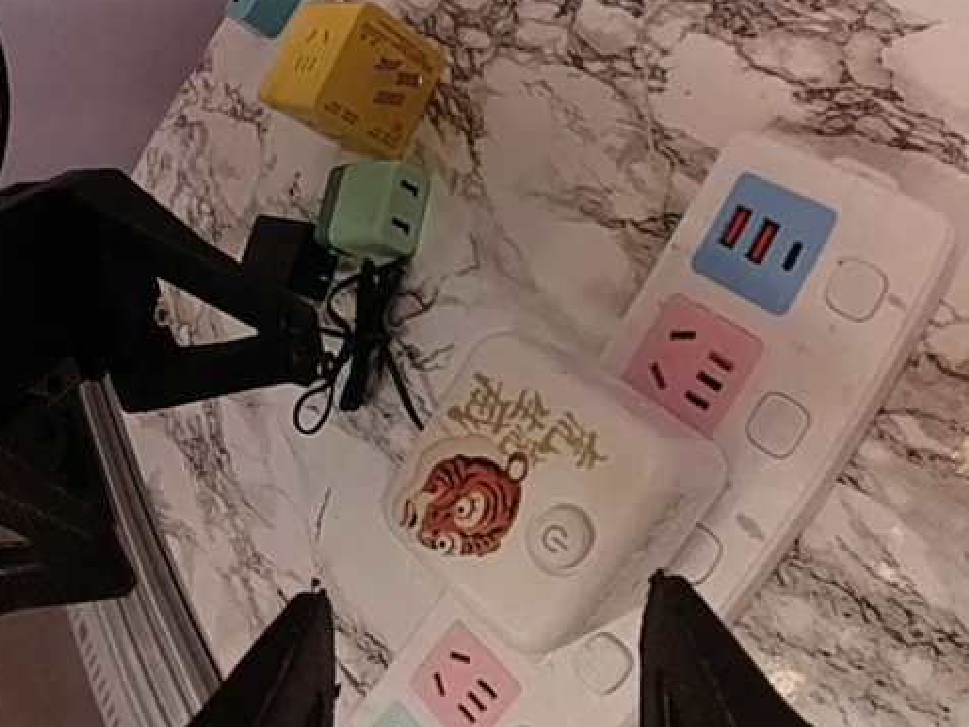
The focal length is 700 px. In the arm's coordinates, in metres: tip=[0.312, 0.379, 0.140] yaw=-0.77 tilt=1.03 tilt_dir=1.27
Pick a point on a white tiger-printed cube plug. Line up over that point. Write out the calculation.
White tiger-printed cube plug: pixel (548, 487)
Where the gripper would land: (612, 602)
Gap right in the image ~ -0.010 m
Gap up in the image ~ 0.025 m
Image right, in the arm's axes = (cos(yaw), sin(yaw)) = (cos(-0.77), sin(-0.77)) = (0.718, -0.696)
Image up, in the arm's axes = (-sin(yaw), cos(yaw)) = (0.696, 0.718)
Move = gap right * image right + gap up * image up = -0.010 * (0.718, -0.696) + 0.025 * (0.696, 0.718) = (0.010, 0.025) m
Target = tip + move = (0.312, 0.379) + (0.010, 0.025) = (0.322, 0.404) m
Length of the move = sqrt(0.010**2 + 0.025**2) = 0.027 m
Lined up already (within 0.02 m)? 0.027 >= 0.02, so no
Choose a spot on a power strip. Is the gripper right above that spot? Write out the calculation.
Power strip: pixel (772, 328)
Where the gripper would land: (612, 602)
Gap right in the image ~ 0.028 m
Gap up in the image ~ 0.066 m
Image right, in the arm's axes = (cos(yaw), sin(yaw)) = (cos(-0.77), sin(-0.77)) = (0.718, -0.696)
Image up, in the arm's axes = (-sin(yaw), cos(yaw)) = (0.696, 0.718)
Move = gap right * image right + gap up * image up = 0.028 * (0.718, -0.696) + 0.066 * (0.696, 0.718) = (0.066, 0.028) m
Target = tip + move = (0.312, 0.379) + (0.066, 0.028) = (0.378, 0.407) m
Length of the move = sqrt(0.066**2 + 0.028**2) = 0.072 m
Lined up (within 0.02 m)? 0.072 >= 0.02, so no
